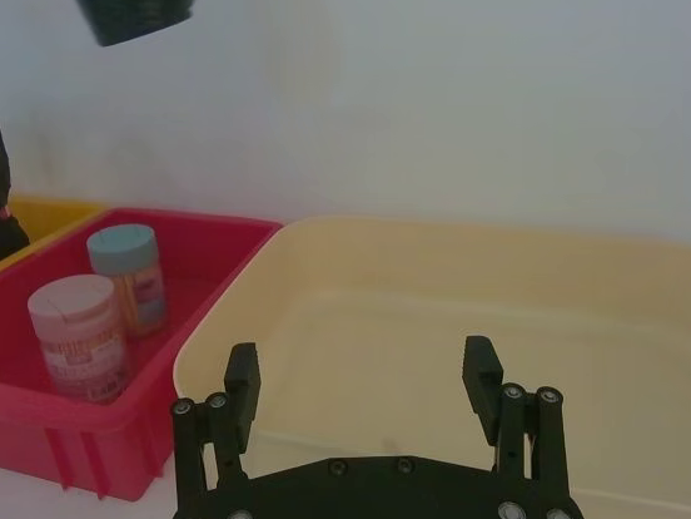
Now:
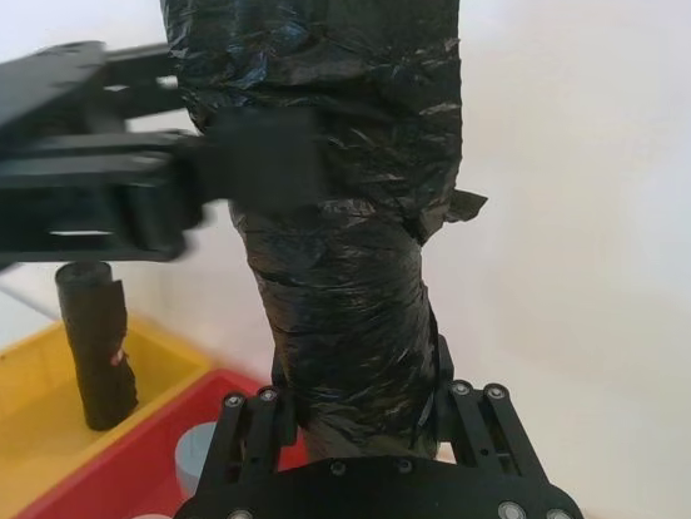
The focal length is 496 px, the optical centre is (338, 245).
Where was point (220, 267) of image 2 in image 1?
[98, 107]
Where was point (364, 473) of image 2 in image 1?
on the gripper
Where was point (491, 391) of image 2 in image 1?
on the gripper
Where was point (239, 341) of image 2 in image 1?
[130, 182]
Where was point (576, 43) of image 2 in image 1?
out of view
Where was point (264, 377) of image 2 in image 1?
[162, 212]
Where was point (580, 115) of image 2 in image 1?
out of view
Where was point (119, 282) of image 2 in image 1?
out of view
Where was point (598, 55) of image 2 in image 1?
out of view
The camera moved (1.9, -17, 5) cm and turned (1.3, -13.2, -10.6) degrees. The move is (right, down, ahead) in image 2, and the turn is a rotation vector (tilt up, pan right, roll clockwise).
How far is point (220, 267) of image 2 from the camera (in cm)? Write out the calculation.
Match in image 1: (98, 107)
Lens distortion: small
Without the rotation = (98, 107) rotated by (-1.3, 13.2, 10.6) degrees = (253, 100)
Parallax in y = 100 - 267 = -167 px
Pixels from centre = 100 - 245 = -145 px
Depth = (focal length * move down - pixels from centre * move ahead) / parallax = (496 * (-17) - (-145) * 5) / (-167) = (-8432 - (-725)) / (-167) = -7707 / (-167) = 46.1 cm
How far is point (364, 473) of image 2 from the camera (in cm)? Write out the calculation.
Match in image 1: it moves with the camera, so can't triangulate
Estimated depth ~ 11.0 cm
